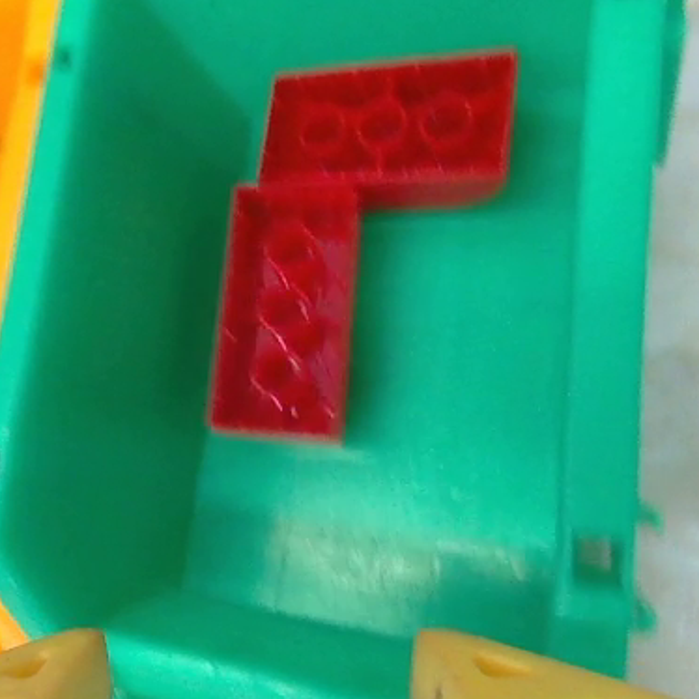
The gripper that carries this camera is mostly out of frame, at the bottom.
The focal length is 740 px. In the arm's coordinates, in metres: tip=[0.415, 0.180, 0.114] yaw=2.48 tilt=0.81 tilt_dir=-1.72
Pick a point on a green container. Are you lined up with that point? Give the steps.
Green container: at (262, 578)
Going straight down, the gripper lands at: (443, 616)
Offset right in the image ≈ -0.049 m
Offset up in the image ≈ 0.009 m
Image right, in the arm's axes = (cos(yaw), sin(yaw)) = (cos(2.48), sin(2.48)) = (-0.789, 0.614)
Image up, in the arm's axes = (-sin(yaw), cos(yaw)) = (-0.614, -0.789)
Move = offset right · image right + offset up · image up = -0.049 · (-0.789, 0.614) + 0.009 · (-0.614, -0.789) = (0.033, -0.037) m
Goal = tip + move = (0.415, 0.180) + (0.033, -0.037) = (0.448, 0.143) m
Distance to move = √(0.033² + (-0.037)²) = 0.050 m
Lined up (within 0.02 m)? 0.050 ≥ 0.02, so no
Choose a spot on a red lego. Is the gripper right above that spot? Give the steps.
Red lego: at (415, 133)
Going straight down, the gripper lands at: (443, 616)
Offset right in the image ≈ 0.006 m (measured parallel to the ground, though from here the point appears left of the landing spot)
Offset up in the image ≈ 0.116 m
Image right, in the arm's axes = (cos(yaw), sin(yaw)) = (cos(2.48), sin(2.48)) = (-0.789, 0.614)
Image up, in the arm's axes = (-sin(yaw), cos(yaw)) = (-0.614, -0.789)
Move = offset right · image right + offset up · image up = 0.006 · (-0.789, 0.614) + 0.116 · (-0.614, -0.789) = (-0.076, -0.088) m
Goal = tip + move = (0.415, 0.180) + (-0.076, -0.088) = (0.339, 0.092) m
Distance to move = √((-0.076)² + (-0.088)²) = 0.116 m
Lined up (within 0.02 m)? 0.116 ≥ 0.02, so no
